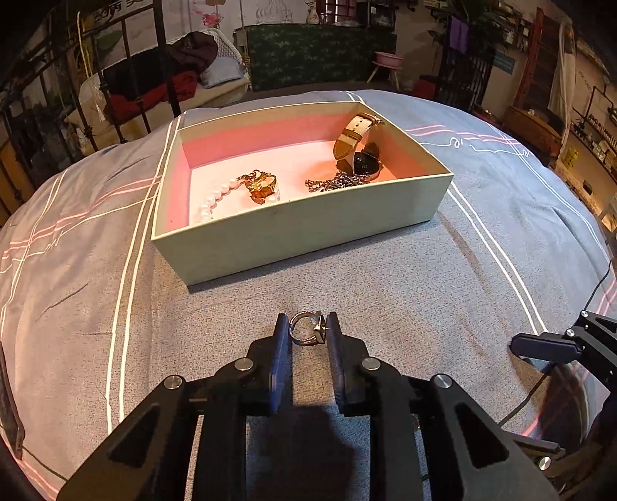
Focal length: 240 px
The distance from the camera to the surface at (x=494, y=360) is 10.7 centimeters.
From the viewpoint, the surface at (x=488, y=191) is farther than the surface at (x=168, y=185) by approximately 6.8 centimeters.
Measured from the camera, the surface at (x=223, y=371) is 7.5 centimeters away.
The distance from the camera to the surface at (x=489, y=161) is 25.5 centimeters.
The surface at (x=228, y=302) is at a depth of 13.6 centimeters.
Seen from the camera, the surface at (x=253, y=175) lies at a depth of 19.6 centimeters.
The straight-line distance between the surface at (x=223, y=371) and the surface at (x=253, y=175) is 16.8 centimeters.
